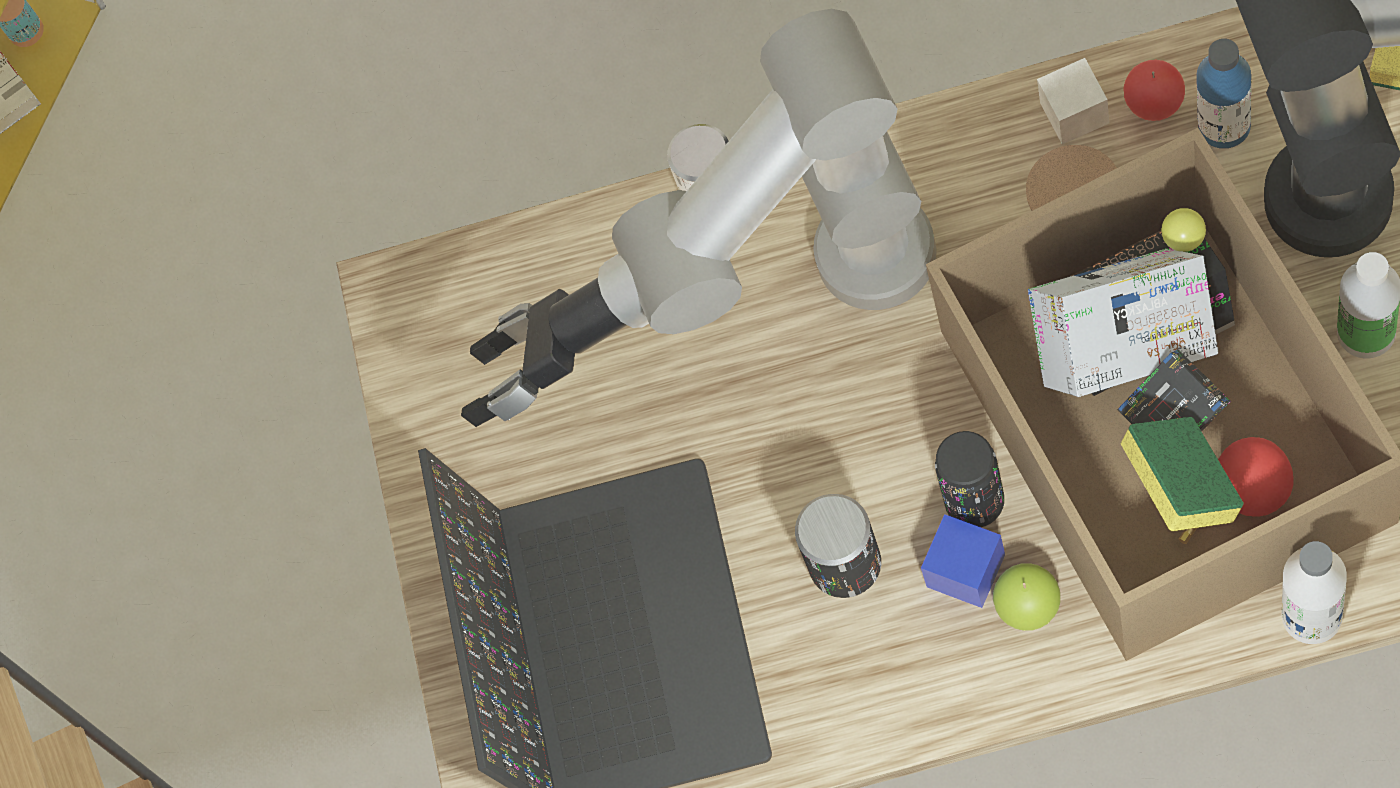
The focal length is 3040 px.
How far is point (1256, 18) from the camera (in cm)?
271.5
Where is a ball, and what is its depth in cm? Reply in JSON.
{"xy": [1183, 230], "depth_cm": 296.4}
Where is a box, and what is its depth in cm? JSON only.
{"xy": [1175, 394], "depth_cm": 293.0}
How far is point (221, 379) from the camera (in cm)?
427.6
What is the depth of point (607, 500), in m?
3.116
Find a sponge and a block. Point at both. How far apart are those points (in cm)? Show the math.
Sponge: at (1181, 473), depth ≈ 285.8 cm
Block: at (1073, 101), depth ≈ 315.2 cm
Offset in the image plane ≈ 38.3 cm
Depth offset = 315.2 − 285.8 = 29.4 cm
Straight-line distance = √(offset in the image plane² + depth offset²) = √(38.3² + 29.4²) = 48.3 cm
